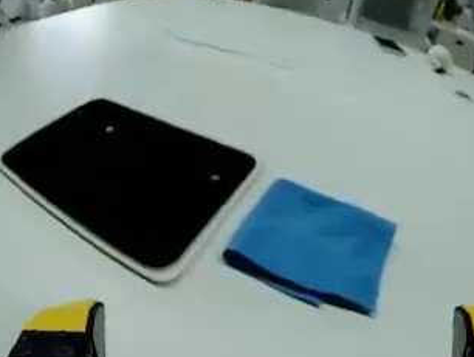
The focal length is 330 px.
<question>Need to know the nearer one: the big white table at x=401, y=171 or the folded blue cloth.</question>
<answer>folded blue cloth</answer>
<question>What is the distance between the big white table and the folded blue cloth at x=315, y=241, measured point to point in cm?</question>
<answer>17.4</answer>
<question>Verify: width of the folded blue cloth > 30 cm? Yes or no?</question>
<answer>No.</answer>
